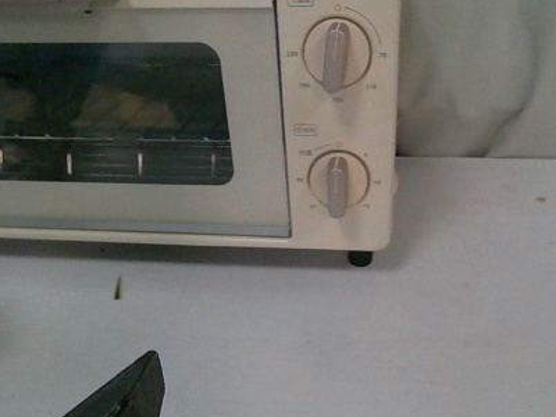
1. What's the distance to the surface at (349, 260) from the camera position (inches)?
15.3 in
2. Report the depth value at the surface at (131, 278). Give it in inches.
15.2 in
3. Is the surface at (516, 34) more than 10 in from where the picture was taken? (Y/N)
Y
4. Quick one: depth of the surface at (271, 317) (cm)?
34.3 cm
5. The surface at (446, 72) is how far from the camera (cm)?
48.9 cm
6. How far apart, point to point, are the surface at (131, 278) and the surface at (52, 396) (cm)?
10.4 cm
